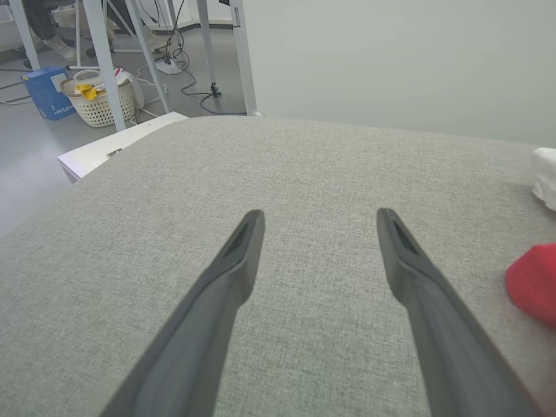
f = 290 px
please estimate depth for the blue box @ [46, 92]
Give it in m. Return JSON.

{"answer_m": 1.156}

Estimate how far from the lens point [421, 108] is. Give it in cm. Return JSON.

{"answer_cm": 47.9}

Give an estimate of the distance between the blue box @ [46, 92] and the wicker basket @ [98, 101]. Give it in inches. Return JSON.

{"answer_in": 11.6}

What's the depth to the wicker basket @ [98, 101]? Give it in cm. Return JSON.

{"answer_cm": 105.1}

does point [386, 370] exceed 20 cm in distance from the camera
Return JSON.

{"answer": false}

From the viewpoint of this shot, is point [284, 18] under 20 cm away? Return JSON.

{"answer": false}

